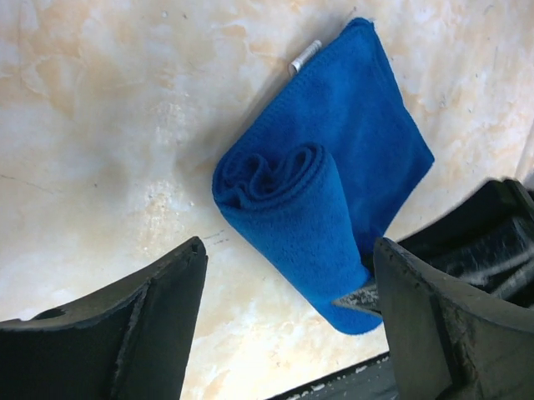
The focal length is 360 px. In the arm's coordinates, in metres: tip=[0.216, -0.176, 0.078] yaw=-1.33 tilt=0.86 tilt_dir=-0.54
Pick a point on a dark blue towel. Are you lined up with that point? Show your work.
Dark blue towel: pixel (321, 192)
Spot straight below the gripper: (236, 219)
Error right in the image ~ 0.032 m
Error up in the image ~ 0.015 m
Image right, in the arm's axes = (cos(yaw), sin(yaw)) = (cos(-1.33), sin(-1.33)) = (0.238, -0.971)
Image up, in the arm's axes = (-sin(yaw), cos(yaw)) = (0.971, 0.238)
Move = error right * image right + error up * image up = 0.032 * (0.238, -0.971) + 0.015 * (0.971, 0.238) = (0.022, -0.028) m
Goal = tip + move = (0.216, -0.176) + (0.022, -0.028) = (0.238, -0.204) m
Distance to move = sqrt(0.022**2 + (-0.028)**2) = 0.036 m
Lined up (within 0.02 m)? 0.036 >= 0.02, so no
